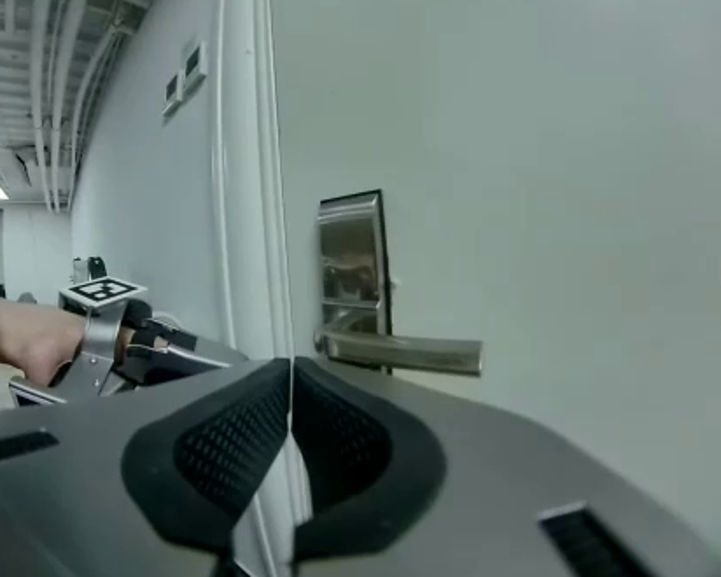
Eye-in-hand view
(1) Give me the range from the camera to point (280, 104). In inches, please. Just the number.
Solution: 10.5
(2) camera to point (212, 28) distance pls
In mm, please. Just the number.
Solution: 292
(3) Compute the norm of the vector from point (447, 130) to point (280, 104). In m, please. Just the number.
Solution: 0.212
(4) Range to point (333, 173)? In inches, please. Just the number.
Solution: 10.0
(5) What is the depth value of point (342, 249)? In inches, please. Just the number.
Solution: 10.1
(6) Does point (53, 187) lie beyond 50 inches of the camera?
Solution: Yes.
